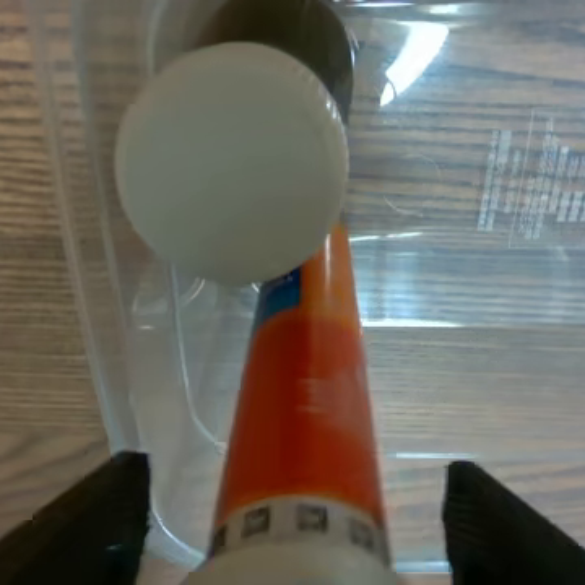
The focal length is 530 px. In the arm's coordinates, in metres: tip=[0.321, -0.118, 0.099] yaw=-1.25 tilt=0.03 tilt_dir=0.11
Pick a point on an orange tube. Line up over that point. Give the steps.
Orange tube: pixel (306, 390)
Going straight down, the gripper lands at: (290, 263)
Offset right in the picture ≈ 0.003 m
Offset up in the picture ≈ 0.017 m, after correcting for the viewing angle (in raw pixels, the point is below the landing spot)
Picture right, in the arm's axes = (cos(yaw), sin(yaw)) = (cos(-1.25), sin(-1.25)) = (0.315, -0.949)
Picture up, in the arm's axes = (-sin(yaw), cos(yaw)) = (0.949, 0.315)
Move = offset right × picture right + offset up × picture up = 0.003 × (0.315, -0.949) + 0.017 × (0.949, 0.315) = (0.017, 0.003) m
New position = tip + move = (0.321, -0.118) + (0.017, 0.003) = (0.338, -0.115) m
Length of the move = √(0.017² + 0.003²) = 0.017 m
Lined up before the move (within 0.02 m)? 0.017 < 0.02, so yes
